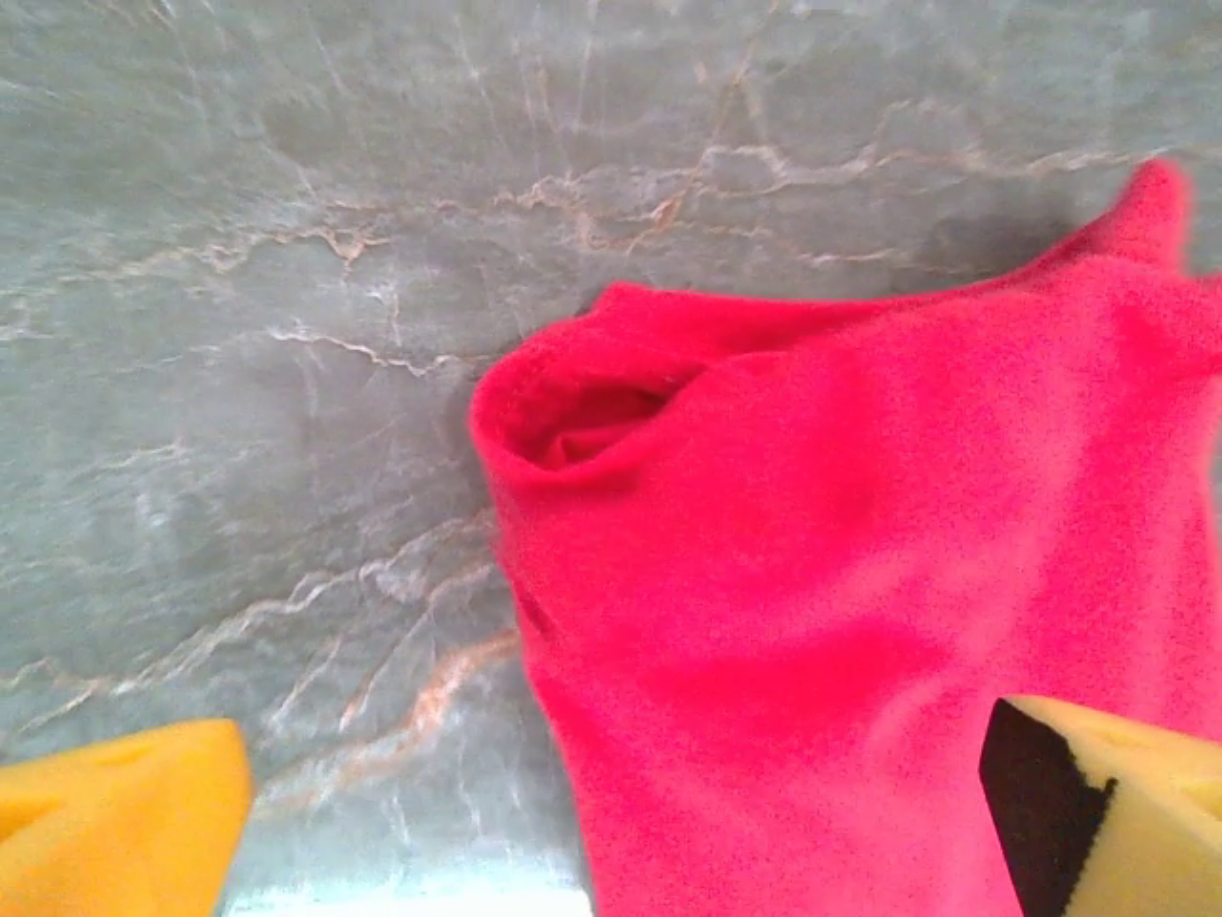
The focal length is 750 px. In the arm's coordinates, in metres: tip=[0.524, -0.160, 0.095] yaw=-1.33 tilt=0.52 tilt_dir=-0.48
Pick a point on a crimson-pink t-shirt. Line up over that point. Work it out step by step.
Crimson-pink t-shirt: pixel (821, 633)
Where the gripper would land: (493, 597)
Gap right in the picture ≈ 0.055 m
Gap up in the picture ≈ -0.002 m
Picture right, in the arm's axes = (cos(yaw), sin(yaw)) = (cos(-1.33), sin(-1.33)) = (0.238, -0.971)
Picture up, in the arm's axes = (-sin(yaw), cos(yaw)) = (0.971, 0.238)
Move = gap right × picture right + gap up × picture up = 0.055 × (0.238, -0.971) + (-0.002) × (0.971, 0.238) = (0.011, -0.054) m
Target = tip + move = (0.524, -0.160) + (0.011, -0.054) = (0.535, -0.214) m
Distance to move = √(0.011² + (-0.054)²) = 0.055 m
Lined up before the move (within 0.02 m)? 0.055 ≥ 0.02, so no
